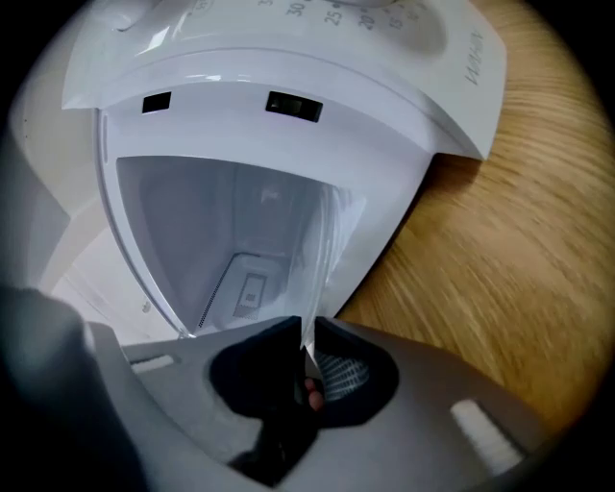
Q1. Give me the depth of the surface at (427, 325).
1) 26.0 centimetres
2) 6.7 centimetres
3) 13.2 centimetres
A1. 2)

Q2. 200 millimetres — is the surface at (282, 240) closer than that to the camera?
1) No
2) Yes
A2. 1)

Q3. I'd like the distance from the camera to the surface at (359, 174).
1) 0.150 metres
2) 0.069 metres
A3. 2)

